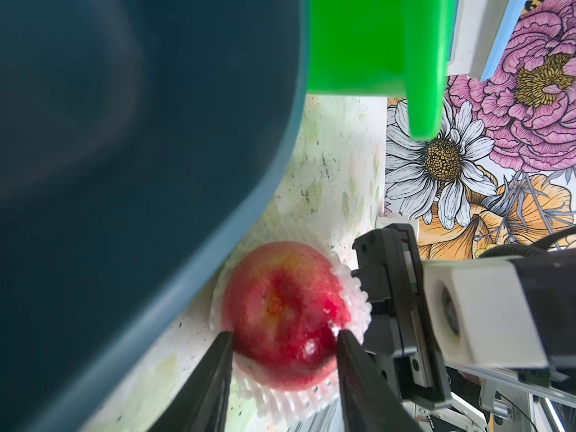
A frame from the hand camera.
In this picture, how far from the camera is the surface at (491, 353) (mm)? 78
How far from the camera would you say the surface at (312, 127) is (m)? 0.222
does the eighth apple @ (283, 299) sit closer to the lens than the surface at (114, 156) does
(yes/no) no
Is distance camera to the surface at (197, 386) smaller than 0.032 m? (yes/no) no
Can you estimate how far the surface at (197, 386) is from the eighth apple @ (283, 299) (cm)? 4.3
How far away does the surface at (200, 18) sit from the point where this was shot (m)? 0.068
